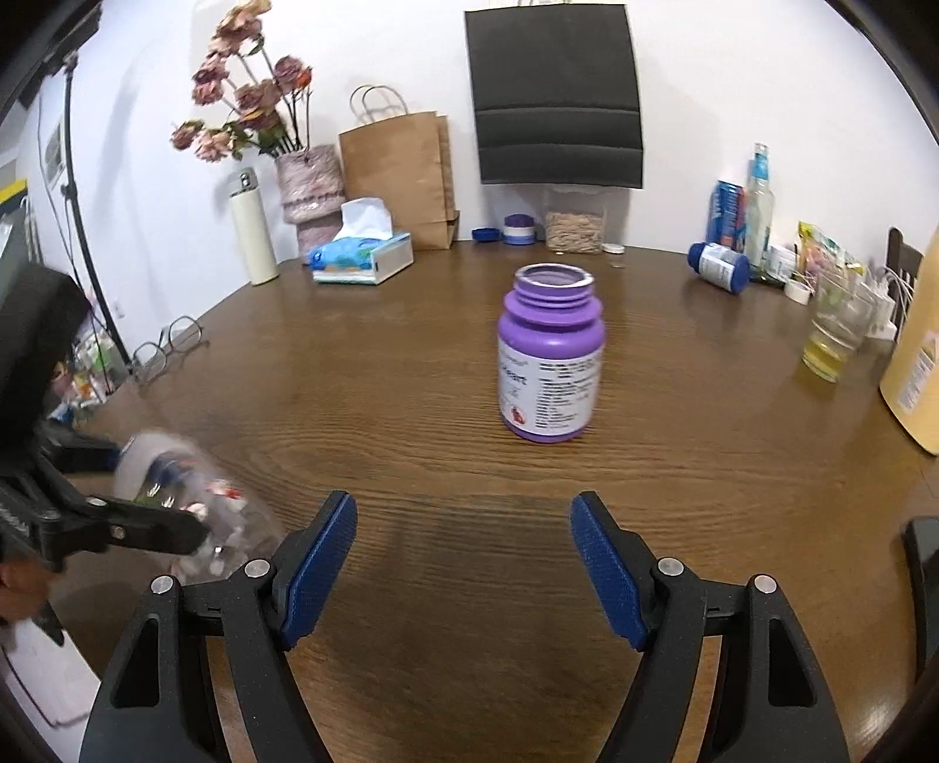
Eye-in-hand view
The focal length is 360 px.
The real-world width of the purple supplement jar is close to 5.9 cm.
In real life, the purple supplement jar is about 10.8 cm long.
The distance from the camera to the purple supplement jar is 18.4 cm.
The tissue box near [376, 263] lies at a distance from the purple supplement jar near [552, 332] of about 36.5 cm.
